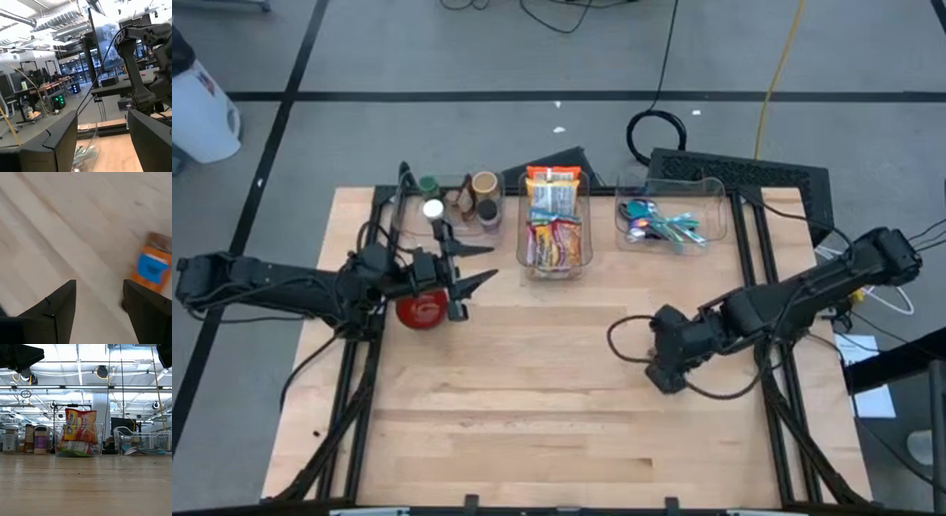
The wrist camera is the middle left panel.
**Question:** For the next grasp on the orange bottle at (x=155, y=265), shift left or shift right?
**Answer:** Right

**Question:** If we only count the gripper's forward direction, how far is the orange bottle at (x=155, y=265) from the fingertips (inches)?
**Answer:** ~2.7 in

